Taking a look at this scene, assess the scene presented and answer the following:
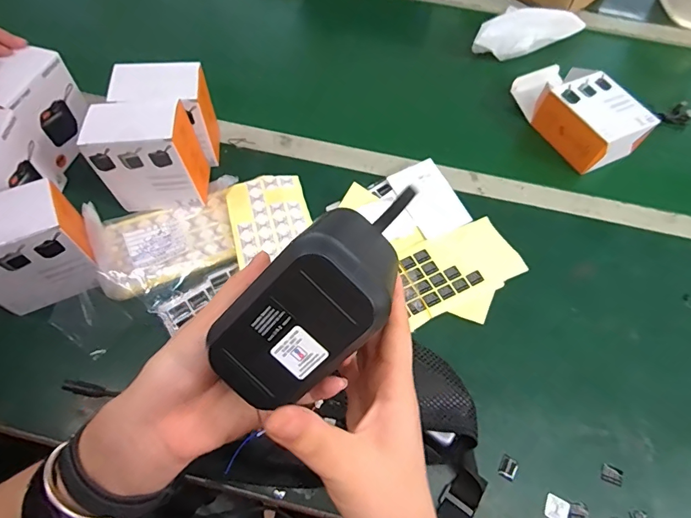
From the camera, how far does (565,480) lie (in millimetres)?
404

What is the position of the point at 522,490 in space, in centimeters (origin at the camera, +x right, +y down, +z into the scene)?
(16.4, 21.5, 39.6)

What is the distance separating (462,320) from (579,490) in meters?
0.19

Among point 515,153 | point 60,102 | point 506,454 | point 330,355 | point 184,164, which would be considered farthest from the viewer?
point 515,153

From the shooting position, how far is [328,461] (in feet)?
0.60

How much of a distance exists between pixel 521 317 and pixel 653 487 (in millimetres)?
191

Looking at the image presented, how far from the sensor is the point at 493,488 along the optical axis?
39.2 cm

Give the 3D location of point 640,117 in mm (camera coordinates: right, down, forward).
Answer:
(395, -190, 574)

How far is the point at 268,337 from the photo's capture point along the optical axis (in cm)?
18.6

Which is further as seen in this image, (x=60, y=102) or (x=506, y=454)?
(x=60, y=102)

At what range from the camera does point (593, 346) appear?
46.6 cm

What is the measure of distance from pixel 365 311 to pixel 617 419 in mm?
395

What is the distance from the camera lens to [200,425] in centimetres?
21.8

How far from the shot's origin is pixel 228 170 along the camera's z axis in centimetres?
56.7

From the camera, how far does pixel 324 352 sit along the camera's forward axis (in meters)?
0.18

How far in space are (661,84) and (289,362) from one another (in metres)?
1.12

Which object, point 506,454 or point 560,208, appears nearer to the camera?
point 506,454

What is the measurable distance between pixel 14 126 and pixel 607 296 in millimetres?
690

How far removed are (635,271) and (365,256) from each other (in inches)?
17.20

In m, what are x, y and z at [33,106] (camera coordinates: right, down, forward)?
(-0.359, -0.176, 0.483)

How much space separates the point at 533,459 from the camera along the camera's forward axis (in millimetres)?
411

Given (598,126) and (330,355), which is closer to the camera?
(330,355)

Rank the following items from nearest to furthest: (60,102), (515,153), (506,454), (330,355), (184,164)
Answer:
(330,355)
(506,454)
(184,164)
(60,102)
(515,153)
